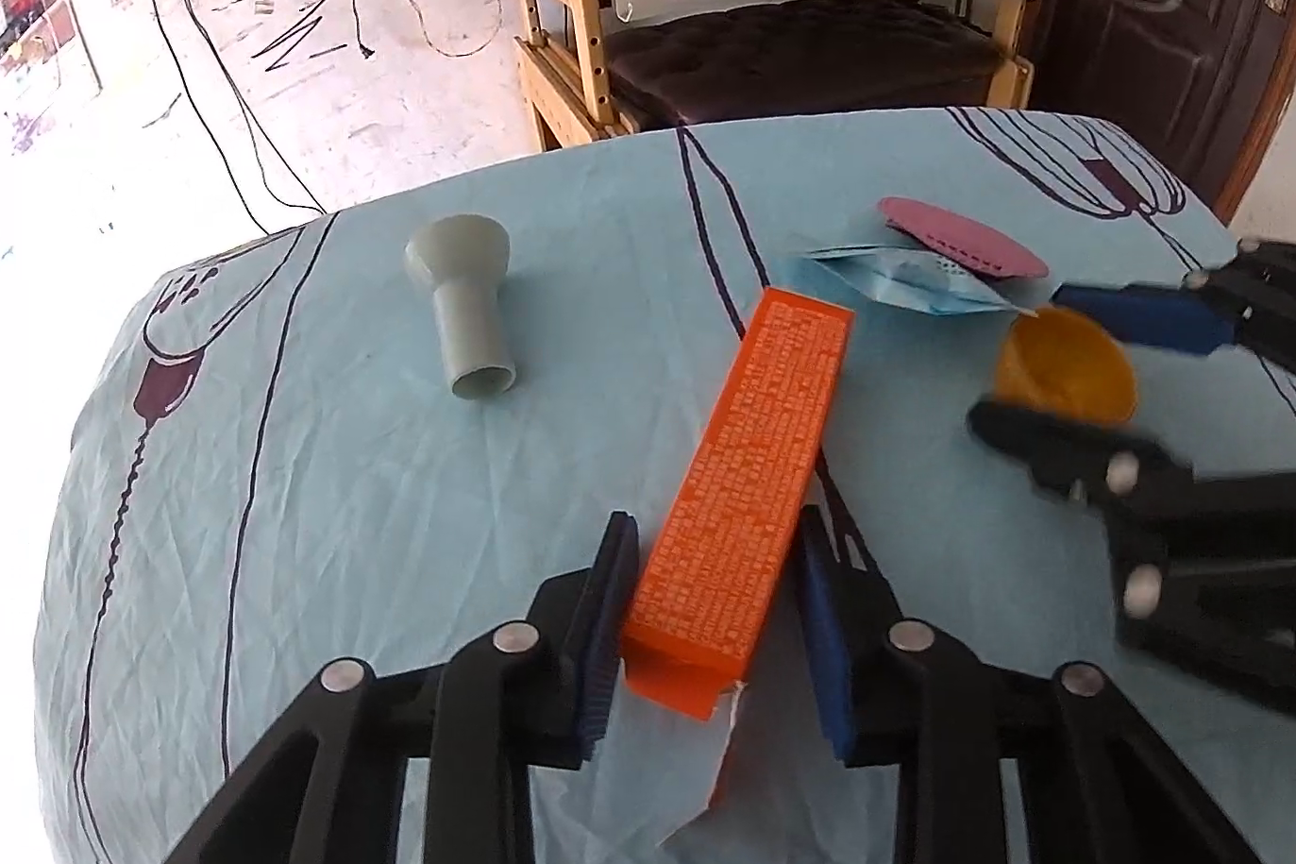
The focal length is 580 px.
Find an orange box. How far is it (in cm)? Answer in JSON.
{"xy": [706, 589], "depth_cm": 9.8}
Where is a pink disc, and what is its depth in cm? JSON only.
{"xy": [973, 244], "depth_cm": 16.8}
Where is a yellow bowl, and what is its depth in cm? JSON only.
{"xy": [1057, 363], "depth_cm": 13.8}
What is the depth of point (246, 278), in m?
0.185
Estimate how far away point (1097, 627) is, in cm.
10.8
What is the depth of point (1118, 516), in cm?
9.3
